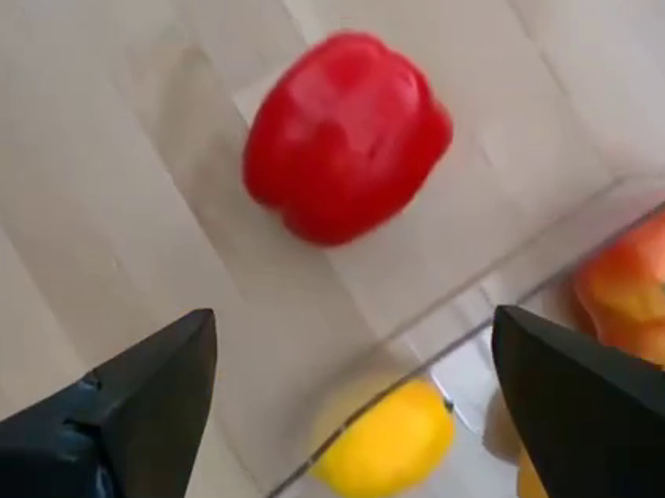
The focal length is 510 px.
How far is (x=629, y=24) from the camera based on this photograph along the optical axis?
258 millimetres

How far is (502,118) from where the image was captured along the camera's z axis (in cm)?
25.9

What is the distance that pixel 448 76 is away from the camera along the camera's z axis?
259mm

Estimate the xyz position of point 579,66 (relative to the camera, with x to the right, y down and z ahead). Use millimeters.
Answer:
(121, -90, 259)

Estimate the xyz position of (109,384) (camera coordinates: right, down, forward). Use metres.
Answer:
(-0.032, 0.019, 0.070)

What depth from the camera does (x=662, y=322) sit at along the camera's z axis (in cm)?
20.2

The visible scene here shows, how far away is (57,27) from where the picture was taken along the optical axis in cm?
25.9

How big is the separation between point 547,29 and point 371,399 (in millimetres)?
199

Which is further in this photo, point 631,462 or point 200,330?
point 200,330

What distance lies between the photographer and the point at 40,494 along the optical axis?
4.8 cm

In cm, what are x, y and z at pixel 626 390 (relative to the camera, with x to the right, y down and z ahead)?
(3.9, 1.9, 7.0)

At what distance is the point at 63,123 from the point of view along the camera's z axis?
10.22 inches

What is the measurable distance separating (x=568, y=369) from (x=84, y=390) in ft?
0.236

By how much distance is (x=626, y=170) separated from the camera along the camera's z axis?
259 mm

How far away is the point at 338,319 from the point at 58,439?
0.682 ft

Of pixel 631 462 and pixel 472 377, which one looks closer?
pixel 631 462

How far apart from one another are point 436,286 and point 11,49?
0.254 m

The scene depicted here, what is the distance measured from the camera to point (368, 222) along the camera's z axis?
19.7cm

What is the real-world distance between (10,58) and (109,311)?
5.67 inches

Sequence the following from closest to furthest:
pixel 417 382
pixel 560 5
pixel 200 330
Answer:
1. pixel 200 330
2. pixel 417 382
3. pixel 560 5

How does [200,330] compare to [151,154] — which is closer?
[200,330]

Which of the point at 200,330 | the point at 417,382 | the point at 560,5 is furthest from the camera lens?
the point at 560,5

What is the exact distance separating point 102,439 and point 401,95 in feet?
0.534
